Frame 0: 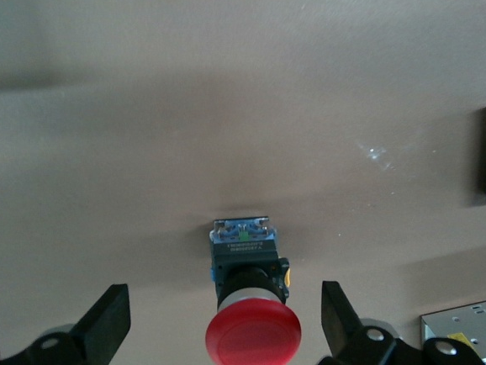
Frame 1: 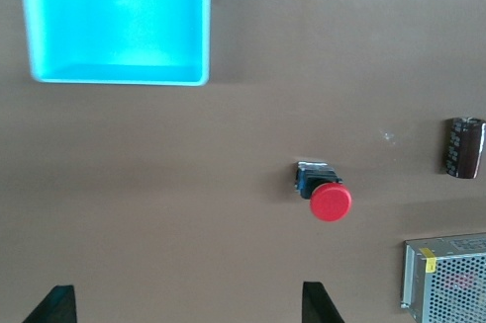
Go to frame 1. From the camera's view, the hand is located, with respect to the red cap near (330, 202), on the left.
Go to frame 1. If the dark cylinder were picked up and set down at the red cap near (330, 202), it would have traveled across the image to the left.
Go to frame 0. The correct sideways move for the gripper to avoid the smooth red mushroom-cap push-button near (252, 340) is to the left.
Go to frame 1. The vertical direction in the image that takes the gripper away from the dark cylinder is down.
